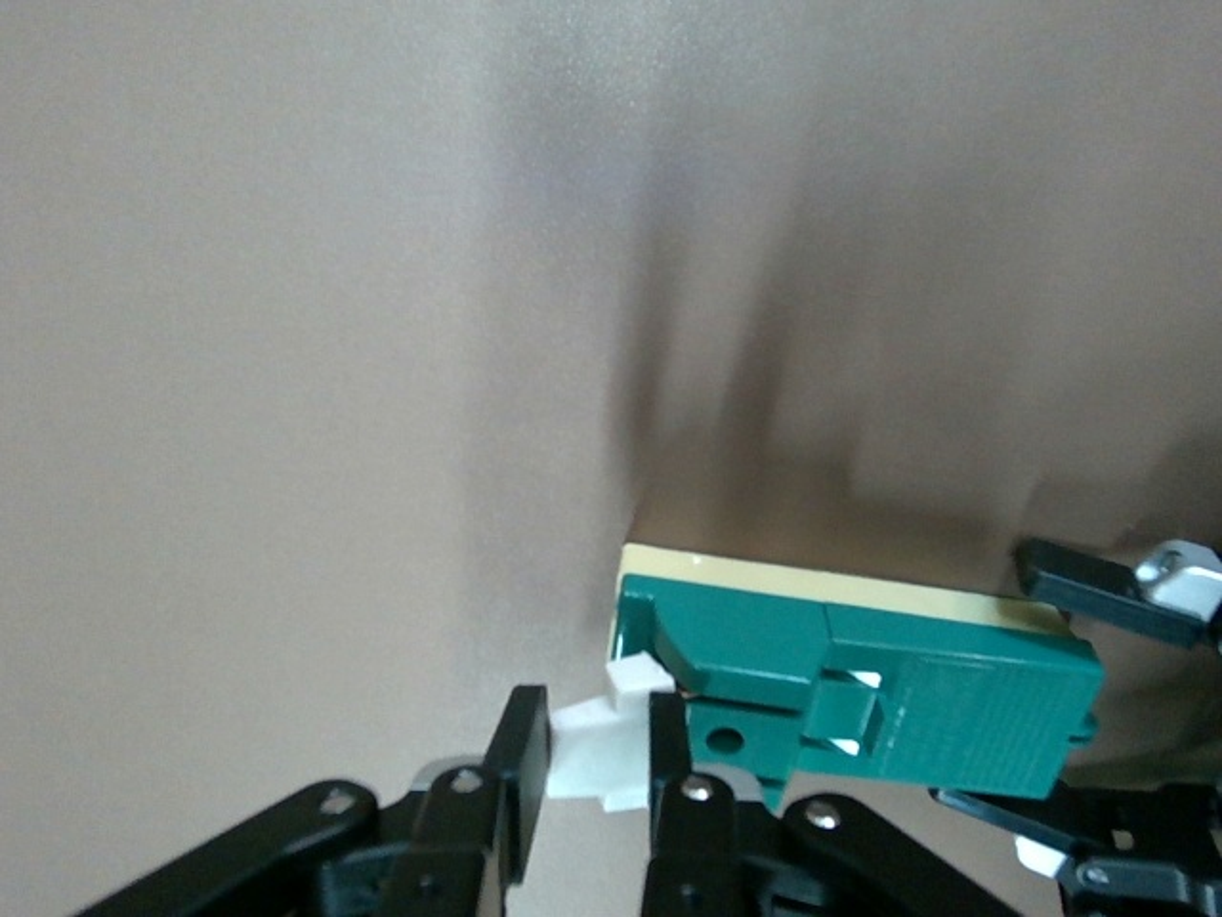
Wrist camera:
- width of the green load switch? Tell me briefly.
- A gripper closing on the green load switch needs an opening of about 5.0 cm.
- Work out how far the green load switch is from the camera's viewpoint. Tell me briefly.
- The green load switch is at a depth of 16.5 cm.
